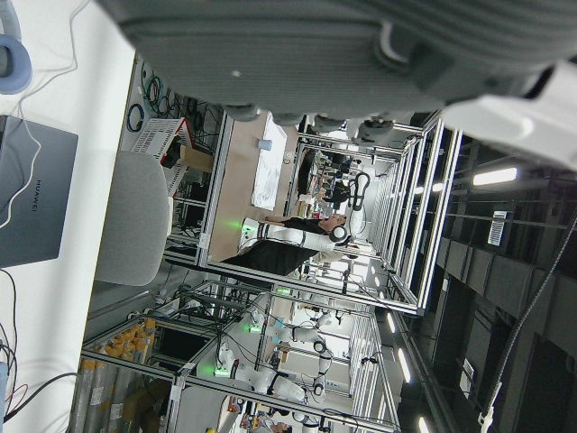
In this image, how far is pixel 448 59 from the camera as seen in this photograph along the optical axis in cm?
8.4

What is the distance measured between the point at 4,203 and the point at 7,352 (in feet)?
1.12

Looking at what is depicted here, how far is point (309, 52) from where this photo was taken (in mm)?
94

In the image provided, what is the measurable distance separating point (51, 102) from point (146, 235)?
0.43 meters

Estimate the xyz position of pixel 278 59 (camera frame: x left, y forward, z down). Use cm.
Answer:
(0.3, 9.7, -3.6)

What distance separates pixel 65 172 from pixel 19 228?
156 millimetres

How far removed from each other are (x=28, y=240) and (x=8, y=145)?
211mm

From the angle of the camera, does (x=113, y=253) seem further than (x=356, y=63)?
Yes

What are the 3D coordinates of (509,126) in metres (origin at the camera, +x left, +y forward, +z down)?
(-0.056, 0.106, -0.022)

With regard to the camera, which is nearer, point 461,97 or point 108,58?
point 461,97

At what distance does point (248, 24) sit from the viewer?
0.291 feet

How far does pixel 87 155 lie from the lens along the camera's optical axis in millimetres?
997

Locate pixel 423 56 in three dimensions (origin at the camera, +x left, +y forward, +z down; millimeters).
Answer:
(-28, 89, -34)

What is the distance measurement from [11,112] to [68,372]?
637 millimetres

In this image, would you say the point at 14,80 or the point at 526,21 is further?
the point at 14,80

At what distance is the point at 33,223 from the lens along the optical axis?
0.92 m

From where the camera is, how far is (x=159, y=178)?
1.19 m

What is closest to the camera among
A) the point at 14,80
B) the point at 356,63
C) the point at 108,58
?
the point at 356,63

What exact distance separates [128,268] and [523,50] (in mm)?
1262

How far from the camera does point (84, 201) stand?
1.01 metres

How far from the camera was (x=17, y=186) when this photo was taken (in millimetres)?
880

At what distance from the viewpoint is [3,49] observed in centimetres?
78.4

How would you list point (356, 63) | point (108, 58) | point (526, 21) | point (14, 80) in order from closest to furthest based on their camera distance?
point (526, 21), point (356, 63), point (14, 80), point (108, 58)
